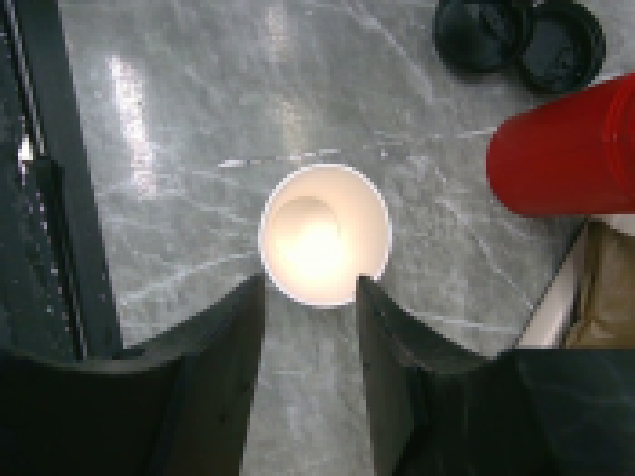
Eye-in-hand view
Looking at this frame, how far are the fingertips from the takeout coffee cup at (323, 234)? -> around 8.1 inches
